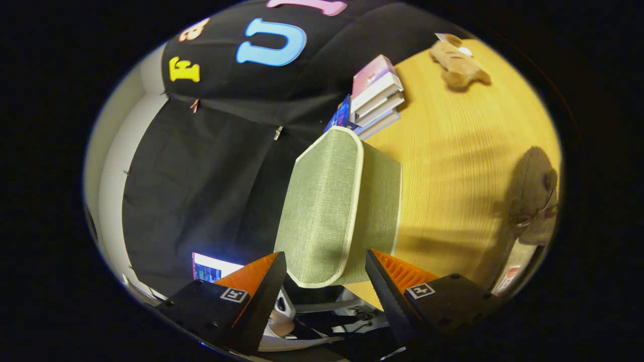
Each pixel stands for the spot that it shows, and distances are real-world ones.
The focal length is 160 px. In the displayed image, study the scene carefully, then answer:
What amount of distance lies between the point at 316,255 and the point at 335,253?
25 millimetres

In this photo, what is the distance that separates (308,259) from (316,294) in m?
1.240

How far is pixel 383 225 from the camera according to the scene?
0.265 meters

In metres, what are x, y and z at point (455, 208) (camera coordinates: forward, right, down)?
(0.196, 0.200, 0.038)

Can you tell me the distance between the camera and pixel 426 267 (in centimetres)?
20.3

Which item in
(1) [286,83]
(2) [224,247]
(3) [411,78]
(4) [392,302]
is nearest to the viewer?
(4) [392,302]

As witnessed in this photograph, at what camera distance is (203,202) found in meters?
0.848

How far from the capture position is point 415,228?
10.00 inches

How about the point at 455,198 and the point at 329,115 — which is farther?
the point at 329,115

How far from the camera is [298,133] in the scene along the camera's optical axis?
110.6 cm

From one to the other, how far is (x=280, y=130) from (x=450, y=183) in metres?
1.102

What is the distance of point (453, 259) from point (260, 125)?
49.51 inches

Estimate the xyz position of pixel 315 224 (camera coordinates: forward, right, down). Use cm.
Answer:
(19.3, -1.3, 5.1)

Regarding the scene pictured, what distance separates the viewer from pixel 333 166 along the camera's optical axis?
219 mm

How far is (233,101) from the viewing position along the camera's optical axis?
837 millimetres

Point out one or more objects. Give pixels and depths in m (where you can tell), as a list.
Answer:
- fuzzy brown shoe (534, 194)
- wooden table (453, 161): 0.217 m
- green fabric storage box (337, 201): 0.210 m
- plush toy (458, 63)

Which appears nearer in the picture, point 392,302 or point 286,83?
point 392,302

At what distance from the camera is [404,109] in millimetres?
351
